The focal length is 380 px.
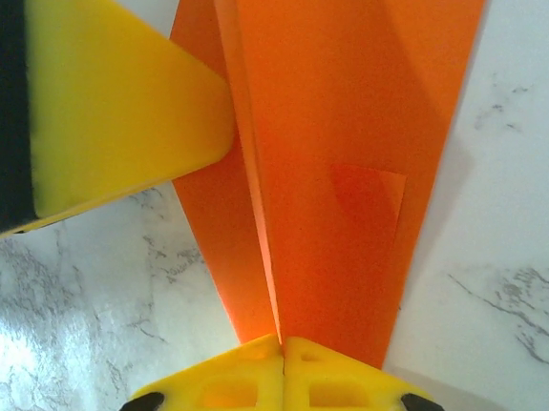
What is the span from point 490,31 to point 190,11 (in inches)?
3.71

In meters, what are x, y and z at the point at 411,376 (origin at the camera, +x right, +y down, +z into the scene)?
(0.032, 0.041, 0.087)

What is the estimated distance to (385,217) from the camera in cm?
9.2

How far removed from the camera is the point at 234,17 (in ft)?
0.400

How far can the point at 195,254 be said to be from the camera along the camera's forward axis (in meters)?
0.122

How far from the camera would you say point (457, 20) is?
0.286 feet

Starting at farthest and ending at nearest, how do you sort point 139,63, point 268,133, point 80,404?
1. point 80,404
2. point 268,133
3. point 139,63

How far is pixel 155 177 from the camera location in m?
0.068

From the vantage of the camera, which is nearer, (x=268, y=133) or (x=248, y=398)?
(x=248, y=398)

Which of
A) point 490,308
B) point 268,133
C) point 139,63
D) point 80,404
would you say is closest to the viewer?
point 139,63

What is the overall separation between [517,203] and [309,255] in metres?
0.050

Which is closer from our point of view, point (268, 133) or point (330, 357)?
point (330, 357)

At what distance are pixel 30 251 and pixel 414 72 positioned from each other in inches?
6.65

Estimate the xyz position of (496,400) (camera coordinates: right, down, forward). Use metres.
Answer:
(0.048, 0.042, 0.079)

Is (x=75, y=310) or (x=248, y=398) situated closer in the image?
(x=248, y=398)

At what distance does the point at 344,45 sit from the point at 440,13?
0.024 m

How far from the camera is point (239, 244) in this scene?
113 mm

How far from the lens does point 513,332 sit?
3.08 inches

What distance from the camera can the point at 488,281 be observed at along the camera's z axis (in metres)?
0.081

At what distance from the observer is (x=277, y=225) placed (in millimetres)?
107

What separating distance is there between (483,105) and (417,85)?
0.016 meters

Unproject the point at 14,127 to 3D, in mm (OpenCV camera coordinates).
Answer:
(-34, -10, 50)

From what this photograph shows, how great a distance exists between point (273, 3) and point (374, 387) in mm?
107
